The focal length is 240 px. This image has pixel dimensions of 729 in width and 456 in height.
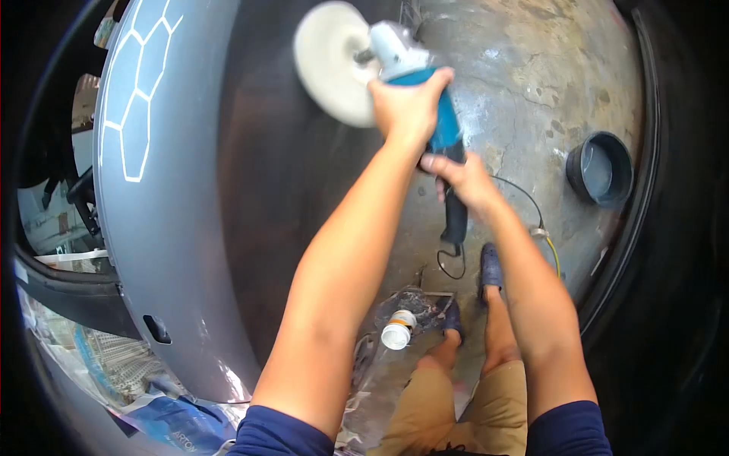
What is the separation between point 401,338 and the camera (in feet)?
2.531

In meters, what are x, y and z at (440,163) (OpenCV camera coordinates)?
(0.095, -0.096, 0.309)

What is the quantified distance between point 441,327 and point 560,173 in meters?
0.907

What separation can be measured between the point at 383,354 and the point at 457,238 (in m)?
1.071

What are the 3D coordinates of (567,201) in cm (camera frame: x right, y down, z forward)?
(84.1, -13.5, 74.8)

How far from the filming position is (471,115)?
2.758ft

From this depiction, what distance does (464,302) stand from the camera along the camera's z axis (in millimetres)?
1040

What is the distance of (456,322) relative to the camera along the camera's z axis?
3.237 feet

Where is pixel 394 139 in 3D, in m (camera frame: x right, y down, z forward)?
(0.026, -0.111, 0.264)

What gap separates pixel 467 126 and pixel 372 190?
824 millimetres

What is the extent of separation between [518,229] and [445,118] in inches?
7.35

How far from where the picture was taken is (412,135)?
258 millimetres

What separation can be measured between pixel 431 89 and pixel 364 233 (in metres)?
0.198

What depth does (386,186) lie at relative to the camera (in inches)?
10.04

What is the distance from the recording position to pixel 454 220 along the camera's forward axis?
1.297 feet

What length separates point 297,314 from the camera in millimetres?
219

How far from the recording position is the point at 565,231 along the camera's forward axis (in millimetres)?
766
